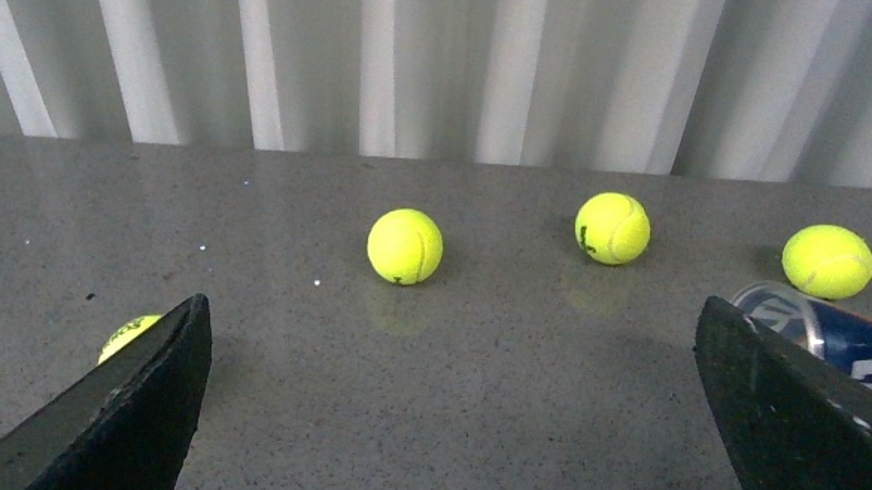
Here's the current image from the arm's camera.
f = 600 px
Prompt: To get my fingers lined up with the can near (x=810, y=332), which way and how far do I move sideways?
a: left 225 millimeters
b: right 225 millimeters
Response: b

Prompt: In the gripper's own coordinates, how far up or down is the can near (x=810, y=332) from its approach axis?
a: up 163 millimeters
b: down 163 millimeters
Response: b

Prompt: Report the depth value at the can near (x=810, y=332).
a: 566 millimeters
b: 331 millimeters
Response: b

